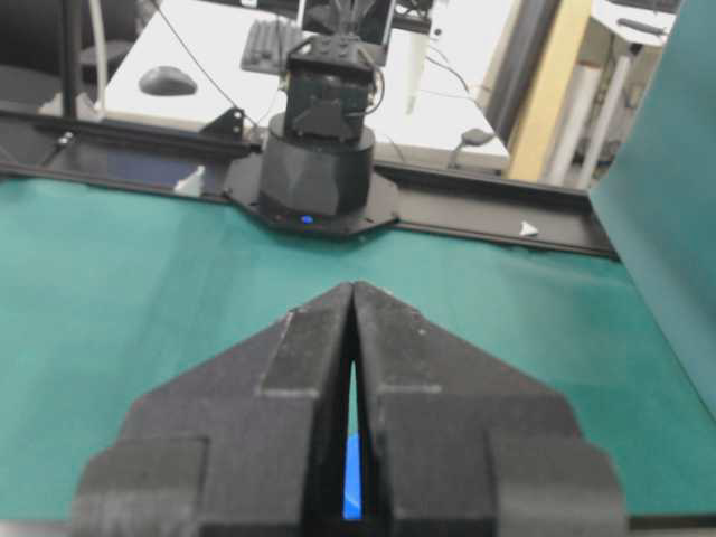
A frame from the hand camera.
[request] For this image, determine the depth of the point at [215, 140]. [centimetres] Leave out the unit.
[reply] 93.7
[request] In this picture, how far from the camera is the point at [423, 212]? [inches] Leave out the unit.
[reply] 35.6
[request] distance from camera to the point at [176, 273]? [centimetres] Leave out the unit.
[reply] 69.0
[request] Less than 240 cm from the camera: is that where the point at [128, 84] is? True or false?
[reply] True
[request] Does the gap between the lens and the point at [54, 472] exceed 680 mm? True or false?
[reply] False
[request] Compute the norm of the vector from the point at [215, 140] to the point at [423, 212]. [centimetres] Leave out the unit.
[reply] 28.3
